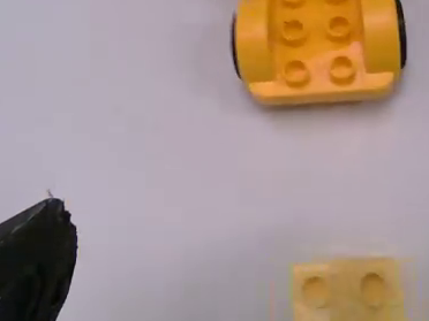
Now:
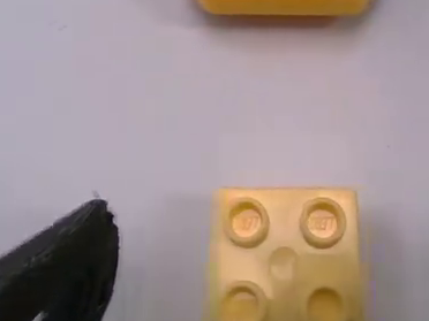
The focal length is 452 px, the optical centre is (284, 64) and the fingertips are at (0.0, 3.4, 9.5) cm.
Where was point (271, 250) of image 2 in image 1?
[337, 313]
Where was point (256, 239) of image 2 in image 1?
[324, 306]
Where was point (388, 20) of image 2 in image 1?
[414, 95]
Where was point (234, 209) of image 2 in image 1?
[305, 284]
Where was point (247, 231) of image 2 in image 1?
[316, 300]
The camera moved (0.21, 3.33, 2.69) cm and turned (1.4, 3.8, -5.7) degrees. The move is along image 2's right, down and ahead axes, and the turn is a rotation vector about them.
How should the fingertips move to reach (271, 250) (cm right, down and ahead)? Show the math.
In image 1: (337, 313)
Lens distortion: small
With the camera's turn undone = (337, 313) rotated by (-1.4, -3.8, 5.7) degrees = (282, 329)
Parallax in y = 329 - 250 = 79 px
Pixels from centre = 329 - 64 = 265 px
Depth = (focal length × move down - pixels from centre × move ahead) / parallax = (452 × 3.33 - 265 × 2.69) / 79 = (1505.16 - 712.85) / 79 = 792.31 / 79 = 10.0 cm
Right of the camera = (x - centre x) × depth / focal length = (271 - 284) × 10.0 / 452 = -0.3 cm
Down from the camera = (y - centre y) × depth / focal length = (250 - 64) × 10.0 / 452 = 4.1 cm
Offset = (right, down, depth) - fingertips = (-0.3, 4.1, 10.0) - (0.0, 3.4, 9.5) = (-0.3, 0.7, 0.5) cm
Would the fingertips close on that exact spot? yes
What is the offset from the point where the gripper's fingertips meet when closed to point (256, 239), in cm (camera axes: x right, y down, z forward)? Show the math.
In image 1: (324, 306)
Lens distortion: small
With the camera's turn undone = (324, 306) rotated by (-1.4, -3.8, 5.7) degrees = (269, 321)
Parallax in y = 321 - 239 = 82 px
Pixels from centre = 321 - 64 = 257 px
Depth = (focal length × move down - pixels from centre × move ahead) / parallax = (452 × 3.33 - 257 × 2.69) / 82 = (1505.16 - 691.33) / 82 = 813.83 / 82 = 9.9 cm
Right of the camera = (x - centre x) × depth / focal length = (256 - 284) × 9.9 / 452 = -0.6 cm
Down from the camera = (y - centre y) × depth / focal length = (239 - 64) × 9.9 / 452 = 3.8 cm
Offset = (right, down, depth) - fingertips = (-0.6, 3.8, 9.9) - (0.0, 3.4, 9.5) = (-0.6, 0.4, 0.4) cm
Would the fingertips close on that exact spot? yes
